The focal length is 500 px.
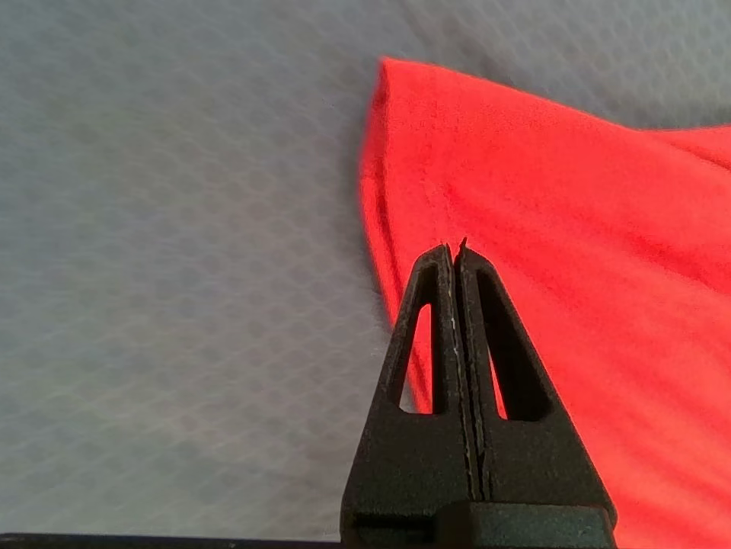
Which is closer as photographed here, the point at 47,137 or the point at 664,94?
the point at 47,137

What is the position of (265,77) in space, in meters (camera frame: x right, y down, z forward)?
(-0.027, -0.054, 0.139)

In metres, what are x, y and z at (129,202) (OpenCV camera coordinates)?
(-0.062, -0.019, 0.136)

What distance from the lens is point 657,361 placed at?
0.565ft

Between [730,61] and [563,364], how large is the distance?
127 millimetres

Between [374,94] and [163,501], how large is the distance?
132mm

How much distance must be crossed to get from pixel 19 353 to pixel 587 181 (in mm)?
170

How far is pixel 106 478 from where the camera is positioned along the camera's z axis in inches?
5.61

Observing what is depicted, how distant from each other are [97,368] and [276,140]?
0.258ft

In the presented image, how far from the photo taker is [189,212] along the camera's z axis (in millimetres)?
139

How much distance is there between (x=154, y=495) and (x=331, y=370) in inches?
2.39

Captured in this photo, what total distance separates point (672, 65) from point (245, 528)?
0.687 ft

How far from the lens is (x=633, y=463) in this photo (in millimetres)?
173

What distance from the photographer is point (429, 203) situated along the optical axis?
0.481ft

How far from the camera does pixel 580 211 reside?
156 mm

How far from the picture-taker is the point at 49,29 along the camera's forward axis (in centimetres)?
12.8

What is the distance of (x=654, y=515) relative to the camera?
17.8 cm

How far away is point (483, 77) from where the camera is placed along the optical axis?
151mm

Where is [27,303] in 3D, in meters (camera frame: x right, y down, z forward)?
(-0.087, 0.008, 0.134)
